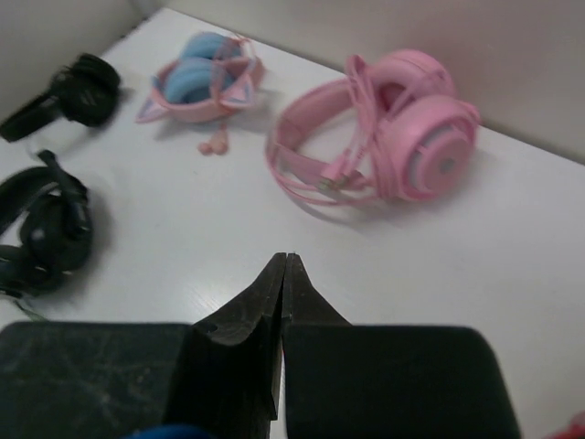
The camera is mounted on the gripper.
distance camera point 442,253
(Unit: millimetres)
About 353 mm.

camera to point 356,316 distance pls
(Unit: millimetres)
About 339 mm.

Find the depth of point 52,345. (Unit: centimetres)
About 3 cm.

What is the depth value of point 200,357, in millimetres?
About 37 mm.

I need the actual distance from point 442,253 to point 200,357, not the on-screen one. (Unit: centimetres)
About 35 cm.

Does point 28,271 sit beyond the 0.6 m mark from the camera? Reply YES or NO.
NO.

